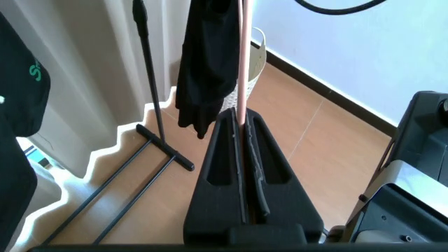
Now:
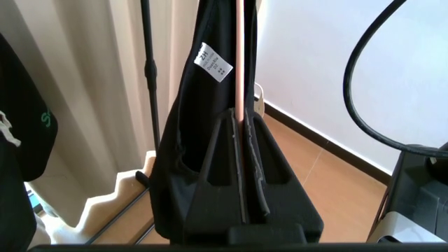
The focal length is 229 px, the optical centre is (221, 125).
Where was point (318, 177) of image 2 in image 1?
[318, 127]
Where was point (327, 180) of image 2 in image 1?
[327, 129]
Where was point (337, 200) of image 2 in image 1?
[336, 148]
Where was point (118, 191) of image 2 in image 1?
[120, 144]
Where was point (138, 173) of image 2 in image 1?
[138, 126]
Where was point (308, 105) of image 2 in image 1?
[312, 52]
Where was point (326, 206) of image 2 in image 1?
[325, 154]
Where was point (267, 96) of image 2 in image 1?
[269, 43]
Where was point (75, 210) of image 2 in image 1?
[81, 163]
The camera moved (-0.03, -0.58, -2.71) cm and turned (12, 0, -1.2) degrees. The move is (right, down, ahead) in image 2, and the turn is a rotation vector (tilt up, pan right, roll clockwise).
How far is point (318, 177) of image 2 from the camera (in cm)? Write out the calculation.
Match in image 1: (318, 127)
Lens distortion: small
With the camera's turn undone = (318, 127) rotated by (-12, 0, 1.2) degrees = (320, 178)
Disparity in x = 320 - 318 = 2 px, too small to triangulate
Estimated depth ≈ 141.7 cm
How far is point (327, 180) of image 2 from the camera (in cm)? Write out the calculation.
Match in image 1: (327, 129)
Lens distortion: small
With the camera's turn undone = (327, 129) rotated by (-12, 0, 1.2) degrees = (329, 180)
Disparity in x = 329 - 327 = 2 px, too small to triangulate
Estimated depth ≈ 141.3 cm
